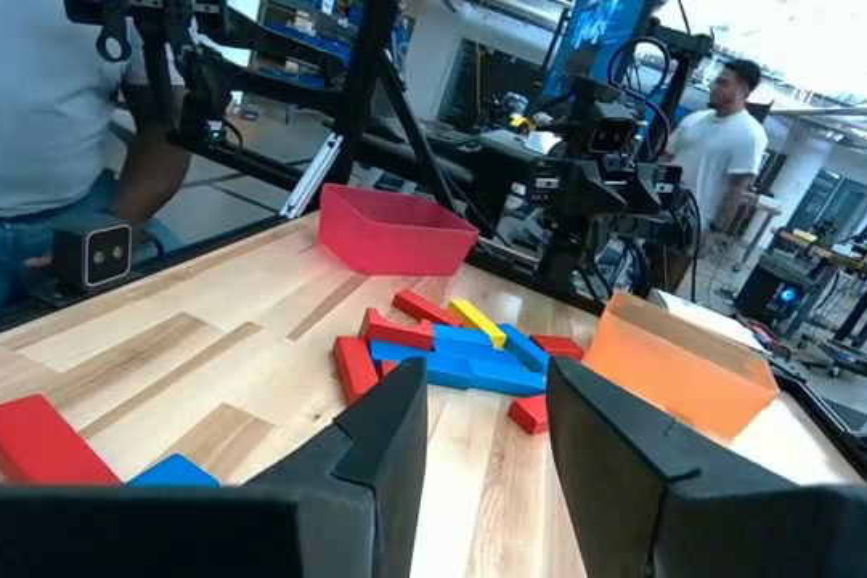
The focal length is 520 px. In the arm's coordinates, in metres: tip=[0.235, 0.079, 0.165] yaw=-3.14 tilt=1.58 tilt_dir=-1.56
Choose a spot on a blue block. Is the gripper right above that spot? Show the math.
Blue block: at (175, 472)
Where the gripper would land: below the picture
Gap right in the picture: about -0.095 m
Gap up in the picture: about 0.105 m
Picture right, in the arm's axes = (cos(yaw), sin(yaw)) = (cos(-3.14), sin(-3.14)) = (-1.000, -0.002)
Picture up, in the arm's axes = (-sin(yaw), cos(yaw)) = (0.002, -1.000)
Move = gap right * picture right + gap up * picture up = -0.095 * (-1.000, -0.002) + 0.105 * (0.002, -1.000) = (0.095, -0.105) m
New position = tip + move = (0.235, 0.079) + (0.095, -0.105) = (0.330, -0.026) m
Distance to move = sqrt(0.095^2 + (-0.105)^2) = 0.142 m
Lined up (within 0.02 m)? 0.142 >= 0.02, so no
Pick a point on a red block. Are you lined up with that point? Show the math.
Red block: at (411, 304)
Where the gripper would land: below the picture
Gap right in the picture: about 0.007 m
Gap up in the picture: about 0.406 m
Picture right, in the arm's axes = (cos(yaw), sin(yaw)) = (cos(-3.14), sin(-3.14)) = (-1.000, -0.002)
Picture up, in the arm's axes = (-sin(yaw), cos(yaw)) = (0.002, -1.000)
Move = gap right * picture right + gap up * picture up = 0.007 * (-1.000, -0.002) + 0.406 * (0.002, -1.000) = (-0.006, -0.406) m
New position = tip + move = (0.235, 0.079) + (-0.006, -0.406) = (0.229, -0.327) m
Distance to move = sqrt((-0.006)^2 + (-0.406)^2) = 0.406 m
Lined up (within 0.02 m)? 0.406 >= 0.02, so no
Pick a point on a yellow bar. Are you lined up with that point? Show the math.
Yellow bar: at (476, 320)
Where the gripper would land: below the picture
Gap right in the picture: about 0.078 m
Gap up in the picture: about 0.417 m
Picture right, in the arm's axes = (cos(yaw), sin(yaw)) = (cos(-3.14), sin(-3.14)) = (-1.000, -0.002)
Picture up, in the arm's axes = (-sin(yaw), cos(yaw)) = (0.002, -1.000)
Move = gap right * picture right + gap up * picture up = 0.078 * (-1.000, -0.002) + 0.417 * (0.002, -1.000) = (-0.077, -0.417) m
New position = tip + move = (0.235, 0.079) + (-0.077, -0.417) = (0.158, -0.338) m
Distance to move = sqrt((-0.077)^2 + (-0.417)^2) = 0.424 m
Lined up (within 0.02 m)? 0.424 >= 0.02, so no
